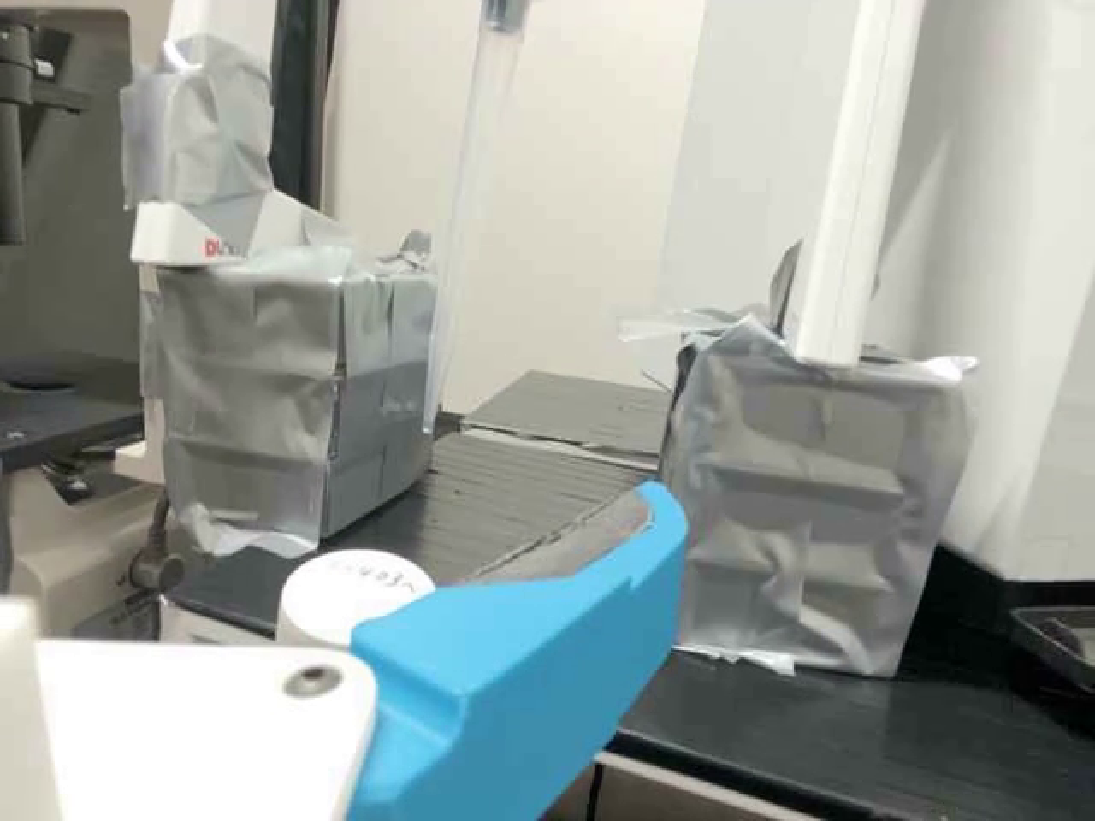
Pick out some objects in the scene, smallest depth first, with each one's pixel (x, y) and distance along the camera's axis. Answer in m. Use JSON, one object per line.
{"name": "silver wrapped box", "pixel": [815, 500], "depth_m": 0.260}
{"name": "clear plastic tube", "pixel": [498, 47], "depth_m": 0.268}
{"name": "silver wrapped box", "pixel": [290, 383], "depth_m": 0.313}

